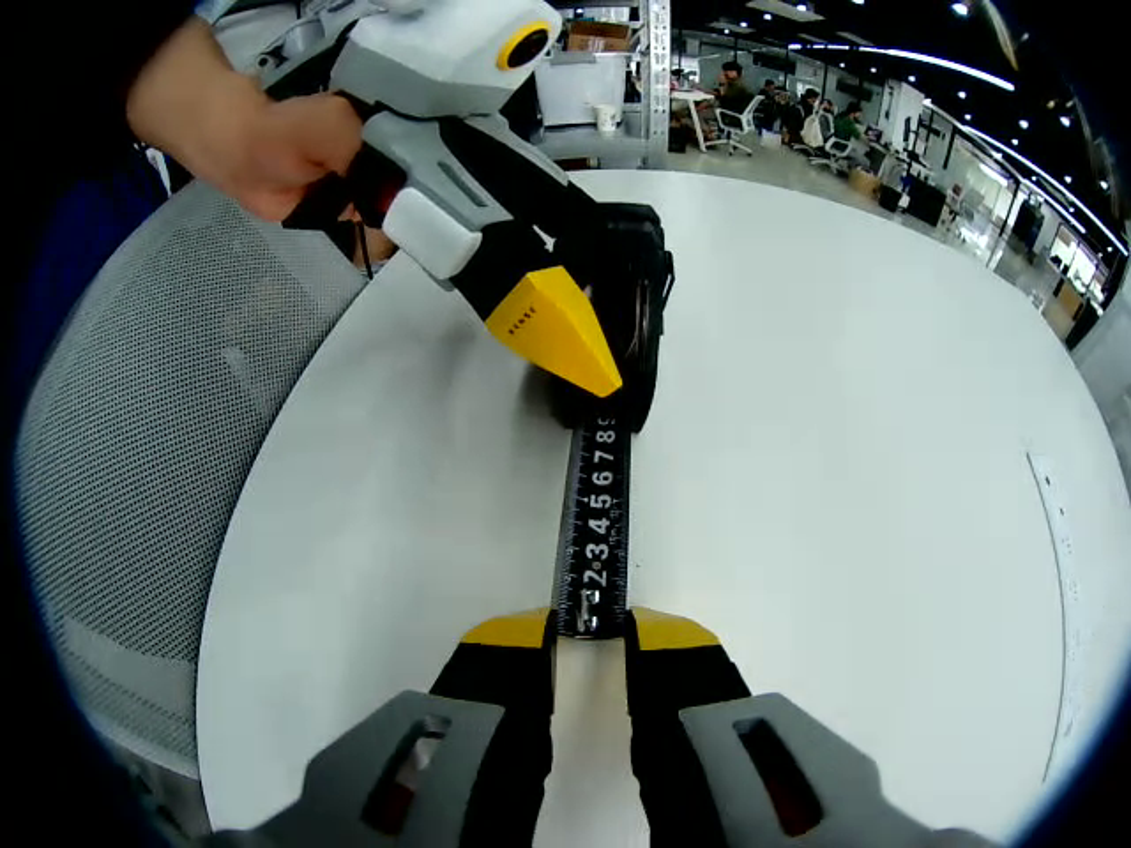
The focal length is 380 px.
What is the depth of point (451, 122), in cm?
11.2
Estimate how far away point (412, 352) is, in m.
0.213
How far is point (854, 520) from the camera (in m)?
0.133
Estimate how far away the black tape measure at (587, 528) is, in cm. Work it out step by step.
True span: about 2.2 cm
Edge pixels: (562, 528), (627, 529)
Span in pixels = sqrt((627 - 562)^2 + (529 - 528)^2) = 65 px
Depth = focal length * true span / span in pixels = 380 * 2.2 / 65 = 12.9 cm
